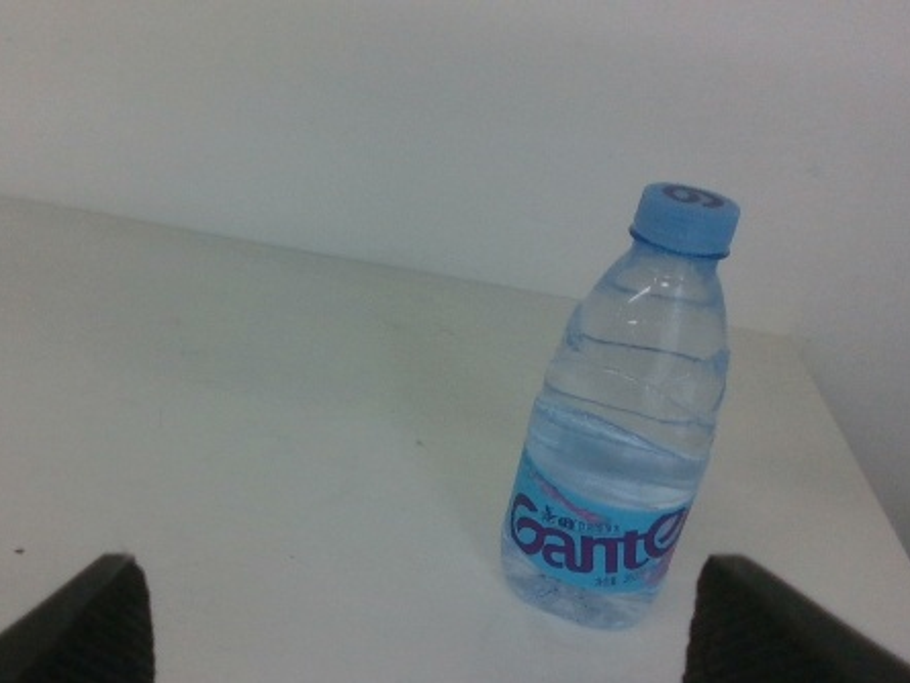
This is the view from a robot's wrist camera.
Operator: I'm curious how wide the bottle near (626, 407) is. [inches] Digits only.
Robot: 2.4
